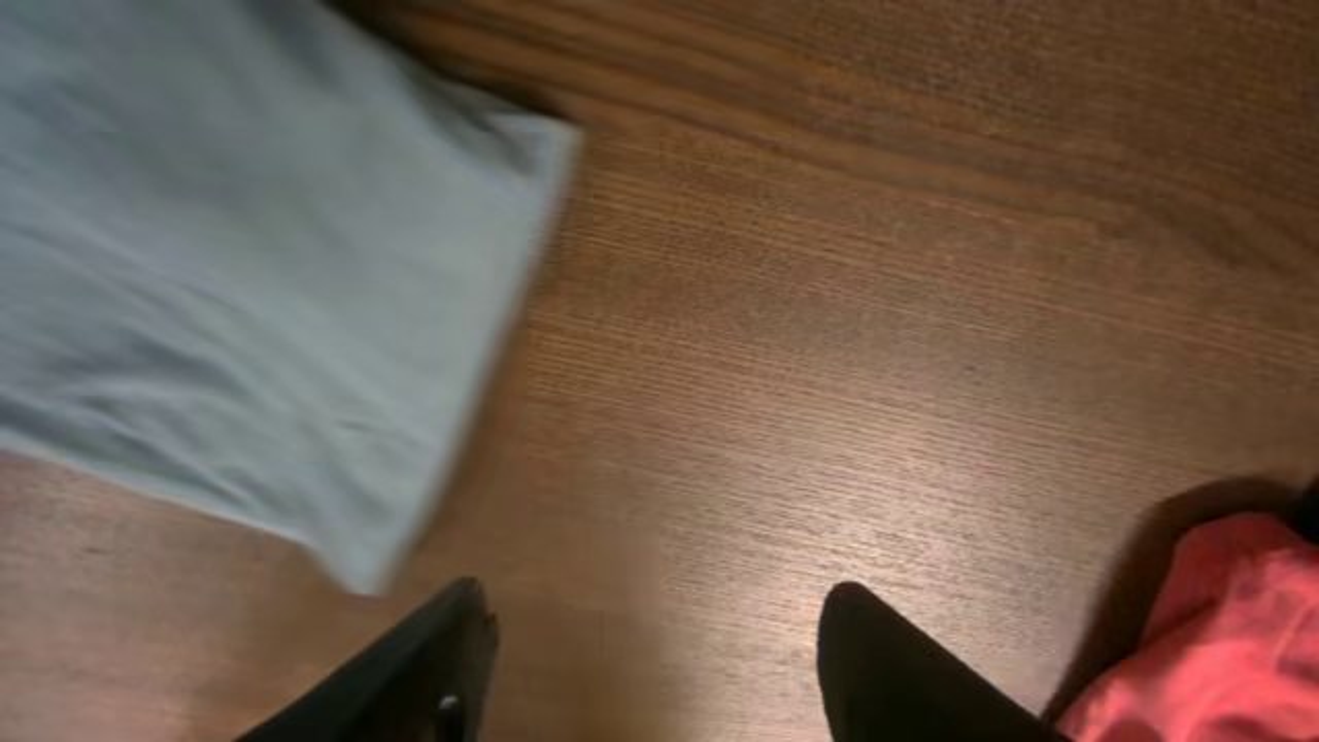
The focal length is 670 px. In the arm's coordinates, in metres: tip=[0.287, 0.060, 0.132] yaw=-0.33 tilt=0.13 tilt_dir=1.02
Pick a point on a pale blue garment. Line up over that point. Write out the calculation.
Pale blue garment: pixel (281, 198)
Where the gripper would land: (644, 347)
Offset right in the picture ≈ -0.117 m
Offset up in the picture ≈ 0.050 m
Picture right, in the arm's axes = (cos(yaw), sin(yaw)) = (cos(-0.33), sin(-0.33)) = (0.946, -0.324)
Picture up, in the arm's axes = (-sin(yaw), cos(yaw)) = (0.324, 0.946)
Move = offset right * picture right + offset up * picture up = -0.117 * (0.946, -0.324) + 0.050 * (0.324, 0.946) = (-0.094, 0.085) m
Target = tip + move = (0.287, 0.060) + (-0.094, 0.085) = (0.193, 0.145) m
Distance to move = sqrt((-0.094)^2 + 0.085^2) = 0.127 m
Lined up before moving (within 0.02 m)? 0.127 >= 0.02, so no
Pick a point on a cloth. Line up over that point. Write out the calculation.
Cloth: pixel (1216, 683)
Where the gripper would land: (644, 347)
Offset right in the picture ≈ 0.210 m
Offset up in the picture ≈ -0.120 m
Picture right, in the arm's axes = (cos(yaw), sin(yaw)) = (cos(-0.33), sin(-0.33)) = (0.946, -0.324)
Picture up, in the arm's axes = (-sin(yaw), cos(yaw)) = (0.324, 0.946)
Move = offset right * picture right + offset up * picture up = 0.210 * (0.946, -0.324) + (-0.120) * (0.324, 0.946) = (0.160, -0.182) m
Target = tip + move = (0.287, 0.060) + (0.160, -0.182) = (0.447, -0.122) m
Distance to move = sqrt(0.160^2 + (-0.182)^2) = 0.242 m
Lined up before moving (within 0.02 m)? 0.242 >= 0.02, so no
